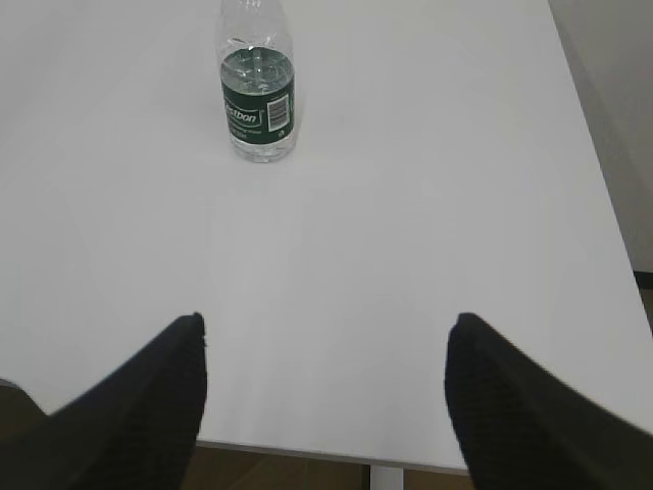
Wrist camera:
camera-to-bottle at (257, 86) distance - 0.384 meters
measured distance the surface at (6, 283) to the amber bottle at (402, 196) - Not in the image
